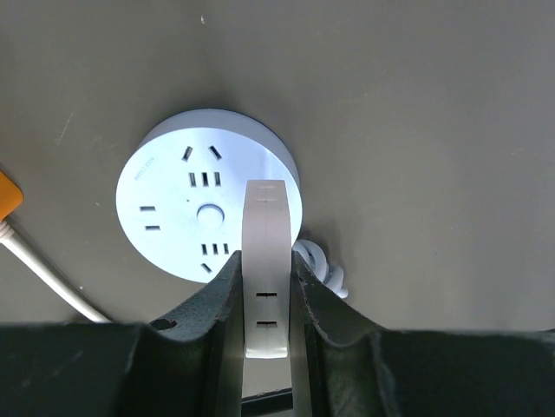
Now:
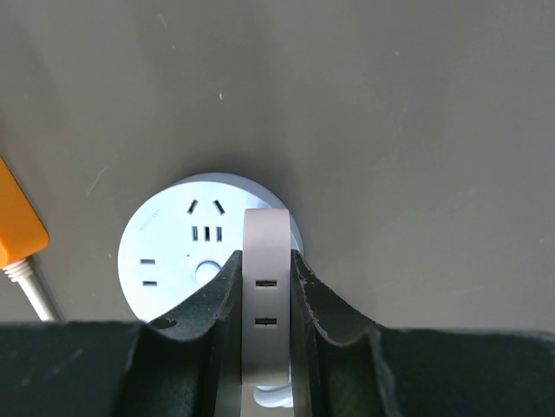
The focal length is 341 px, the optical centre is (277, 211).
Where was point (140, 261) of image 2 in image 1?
[140, 209]
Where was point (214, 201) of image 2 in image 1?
[209, 147]
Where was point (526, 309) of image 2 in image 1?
[486, 210]
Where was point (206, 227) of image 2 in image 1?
[204, 172]
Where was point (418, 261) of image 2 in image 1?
[400, 179]
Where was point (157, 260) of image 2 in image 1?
[157, 206]
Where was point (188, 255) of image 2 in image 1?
[188, 200]
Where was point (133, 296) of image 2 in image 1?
[138, 240]
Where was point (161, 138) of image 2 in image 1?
[135, 76]
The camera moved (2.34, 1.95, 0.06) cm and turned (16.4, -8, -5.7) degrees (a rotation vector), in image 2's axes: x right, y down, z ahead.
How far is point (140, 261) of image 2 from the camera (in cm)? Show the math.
Match in image 1: (140, 209)
Lens distortion: small
Without the rotation = (140, 209) rotated by (-16.4, 8, 5.7) degrees = (185, 296)
Shift in x = 185 - 140 = 45 px
Pixels from centre = 185 - 277 = -92 px
Depth = (focal length * move right - pixels from centre * move ahead) / shift = (341 * 2.34 - (-92) * 0.06) / 45 = (797.94 - (-5.52)) / 45 = 803.46 / 45 = 17.9 cm
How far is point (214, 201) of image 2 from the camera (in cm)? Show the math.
Match in image 1: (209, 147)
Lens distortion: small
Without the rotation = (209, 147) rotated by (-16.4, 8, 5.7) degrees = (260, 242)
Shift in x = 260 - 214 = 46 px
Pixels from centre = 260 - 277 = -17 px
Depth = (focal length * move right - pixels from centre * move ahead) / shift = (341 * 2.34 - (-17) * 0.06) / 46 = (797.94 - (-1.02)) / 46 = 798.96 / 46 = 17.4 cm
